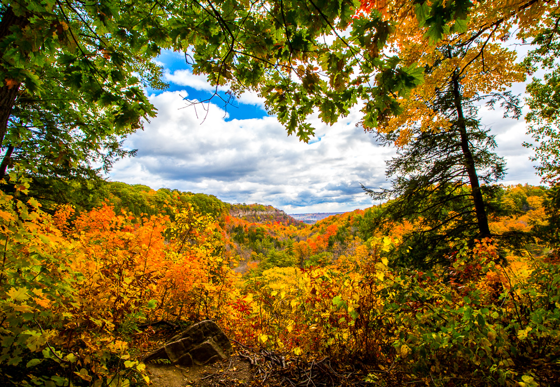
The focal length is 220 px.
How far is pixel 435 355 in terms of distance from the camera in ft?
6.94

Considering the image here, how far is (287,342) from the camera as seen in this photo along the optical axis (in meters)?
3.35

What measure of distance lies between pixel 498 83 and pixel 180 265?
7786 mm

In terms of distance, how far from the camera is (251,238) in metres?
75.4

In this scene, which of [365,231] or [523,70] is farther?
[365,231]

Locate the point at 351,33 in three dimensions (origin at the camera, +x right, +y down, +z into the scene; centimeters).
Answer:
(56, -125, 168)

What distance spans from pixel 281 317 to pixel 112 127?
545 centimetres

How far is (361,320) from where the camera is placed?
263 cm

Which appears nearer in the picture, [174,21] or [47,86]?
[174,21]

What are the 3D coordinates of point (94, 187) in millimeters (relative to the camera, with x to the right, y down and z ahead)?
(-7865, -238, 9172)

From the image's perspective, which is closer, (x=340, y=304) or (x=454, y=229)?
(x=340, y=304)

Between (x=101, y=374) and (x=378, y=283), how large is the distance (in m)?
2.85

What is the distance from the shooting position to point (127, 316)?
2.14 m

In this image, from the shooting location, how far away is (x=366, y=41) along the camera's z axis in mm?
1625

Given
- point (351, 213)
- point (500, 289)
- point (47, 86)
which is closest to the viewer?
point (500, 289)

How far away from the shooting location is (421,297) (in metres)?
2.10

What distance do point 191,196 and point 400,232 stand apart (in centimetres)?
4509

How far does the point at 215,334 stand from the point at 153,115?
3498mm

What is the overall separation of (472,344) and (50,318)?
12.9 feet

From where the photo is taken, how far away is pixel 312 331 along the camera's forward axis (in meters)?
2.94

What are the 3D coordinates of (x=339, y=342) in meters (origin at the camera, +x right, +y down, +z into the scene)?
(0.74, 1.84, 2.66)

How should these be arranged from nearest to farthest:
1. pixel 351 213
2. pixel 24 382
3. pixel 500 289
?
pixel 24 382, pixel 500 289, pixel 351 213

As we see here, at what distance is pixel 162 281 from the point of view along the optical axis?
4.37 metres
